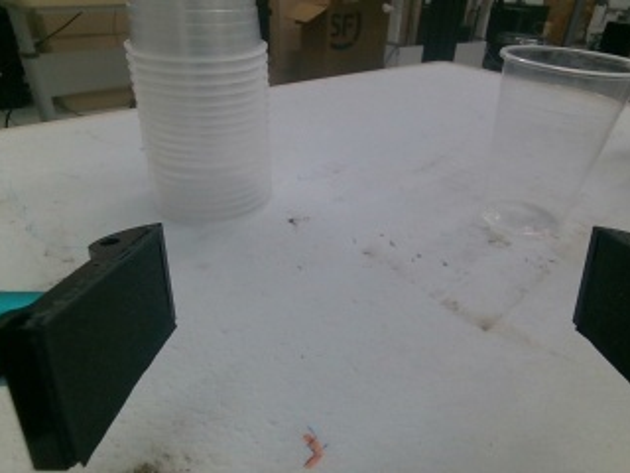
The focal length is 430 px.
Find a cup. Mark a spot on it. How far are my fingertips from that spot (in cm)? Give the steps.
Where the fingertips would meet: pixel (371, 264), depth ≈ 11.4 cm
Cup: pixel (567, 85), depth ≈ 20.4 cm
Forward = object depth - fingertip depth = 20.4 - 11.4 = 9.0 cm
Right of the fingertips ≈ 10.3 cm
Down from the fingertips ≈ -8.0 cm
Straight-line distance = √(forward² + right² + down²) = √(9.0² + 10.3² + (-8.0)²) = 15.8 cm
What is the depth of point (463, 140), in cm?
38.0
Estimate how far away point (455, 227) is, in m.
0.253
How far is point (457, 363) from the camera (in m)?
0.167
